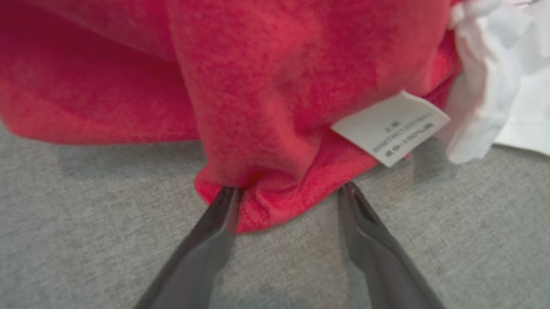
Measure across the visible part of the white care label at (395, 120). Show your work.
Real span ≈ 2.5 cm
Edge pixels: (359, 147), (424, 99)
Apparent span = sqrt((424 - 359)^2 + (147 - 99)^2) = 81 px
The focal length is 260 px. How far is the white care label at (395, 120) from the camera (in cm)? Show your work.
Distance = focal length * real span / apparent span = 260 * 2.5 / 81 = 8.0 cm
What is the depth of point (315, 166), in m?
0.096
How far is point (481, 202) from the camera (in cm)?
10.7
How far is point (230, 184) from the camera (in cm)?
8.9
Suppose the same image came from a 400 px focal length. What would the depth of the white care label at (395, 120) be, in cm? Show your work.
Distance = focal length * real span / apparent span = 400 * 2.5 / 81 = 12.3 cm
